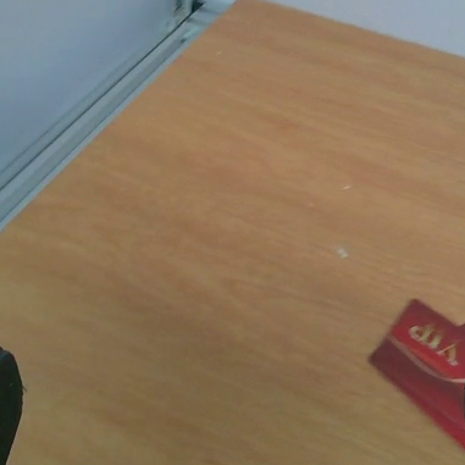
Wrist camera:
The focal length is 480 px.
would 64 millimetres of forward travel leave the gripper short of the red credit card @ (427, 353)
yes

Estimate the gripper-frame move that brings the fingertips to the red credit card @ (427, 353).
right: 103 millimetres; down: 117 millimetres; forward: 136 millimetres

